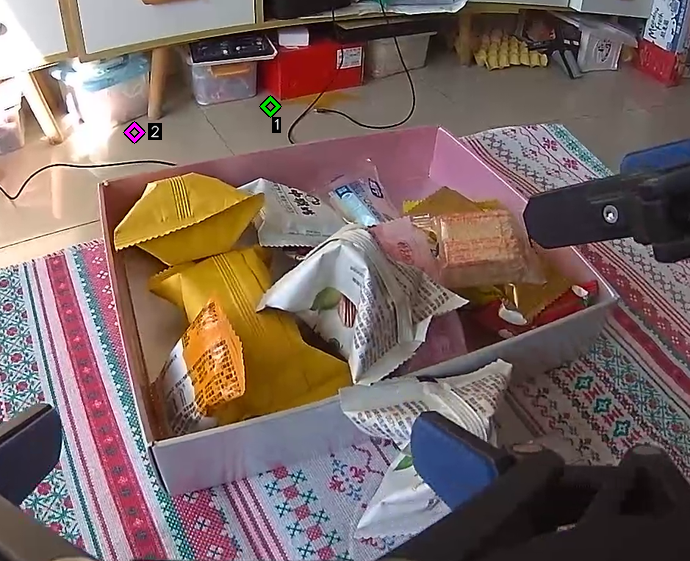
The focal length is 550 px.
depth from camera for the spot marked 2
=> Estimated at 108.9 centimeters.
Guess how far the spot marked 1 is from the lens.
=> The camera is 120.5 centimeters from the spot marked 1.
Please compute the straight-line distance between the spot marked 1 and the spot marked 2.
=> 31.5 centimeters
